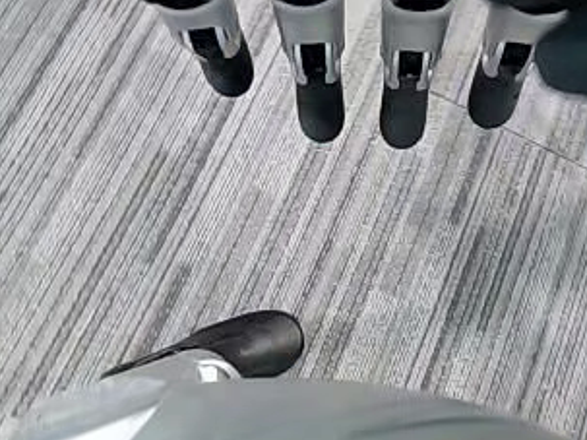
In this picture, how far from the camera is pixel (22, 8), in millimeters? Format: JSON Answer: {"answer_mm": 590}
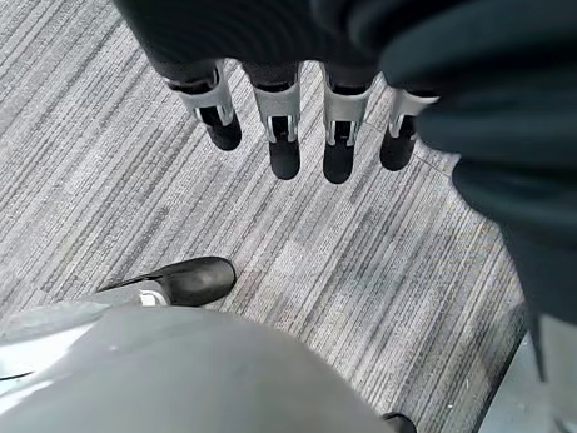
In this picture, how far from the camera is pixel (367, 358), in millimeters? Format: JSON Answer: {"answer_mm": 555}
